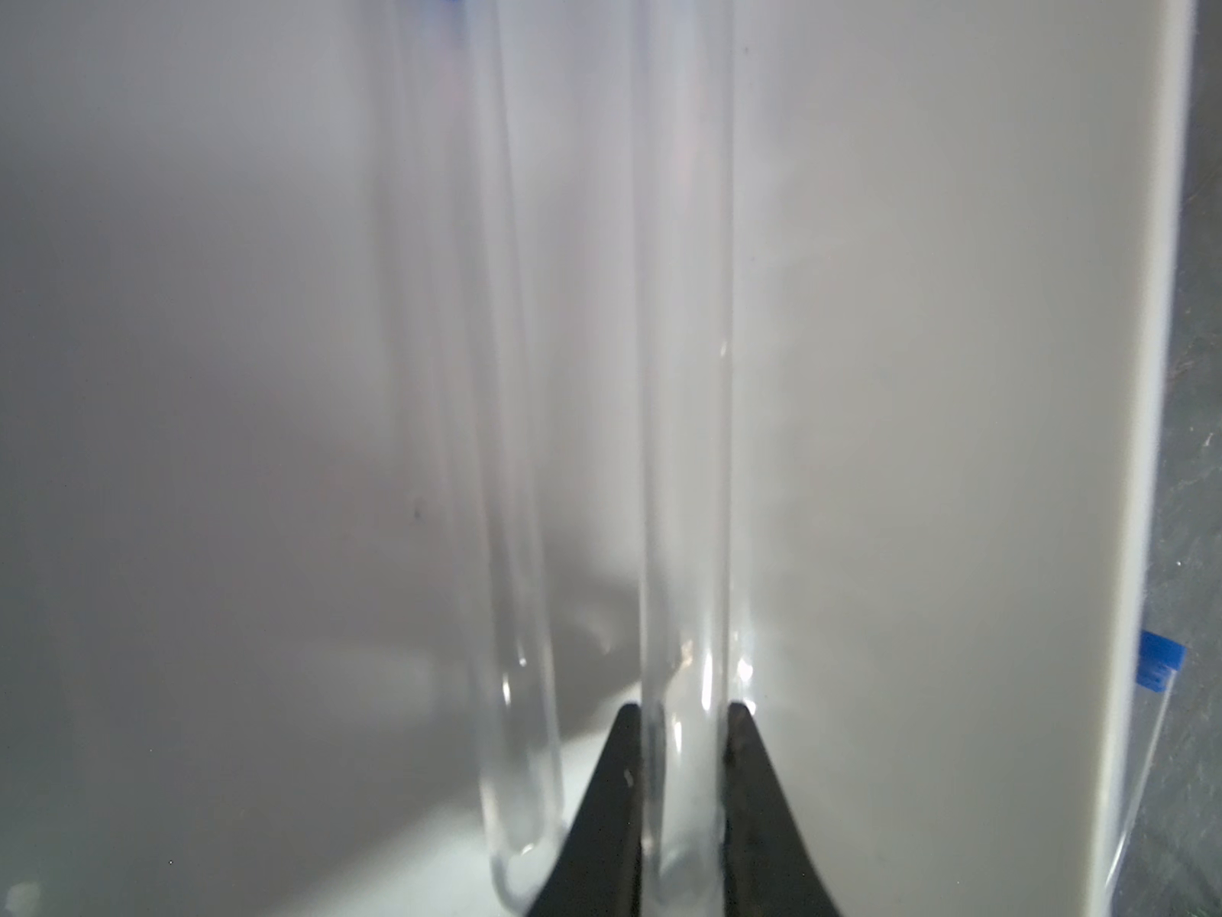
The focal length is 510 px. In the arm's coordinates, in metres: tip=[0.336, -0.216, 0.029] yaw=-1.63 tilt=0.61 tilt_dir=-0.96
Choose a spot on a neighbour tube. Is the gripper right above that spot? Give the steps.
Neighbour tube: at (514, 477)
Going straight down, the gripper lands at: (661, 714)
Gap right in the picture ≈ -0.026 m
Gap up in the picture ≈ 0.047 m
Picture right, in the arm's axes = (cos(yaw), sin(yaw)) = (cos(-1.63), sin(-1.63)) = (-0.059, -0.998)
Picture up, in the arm's axes = (-sin(yaw), cos(yaw)) = (0.998, -0.059)
Move = gap right × picture right + gap up × picture up = -0.026 × (-0.059, -0.998) + 0.047 × (0.998, -0.059) = (0.048, 0.023) m
Target = tip + move = (0.336, -0.216) + (0.048, 0.023) = (0.384, -0.193) m
Length of the move = √(0.048² + 0.023²) = 0.053 m
Lined up (within 0.02 m)? 0.053 ≥ 0.02, so no
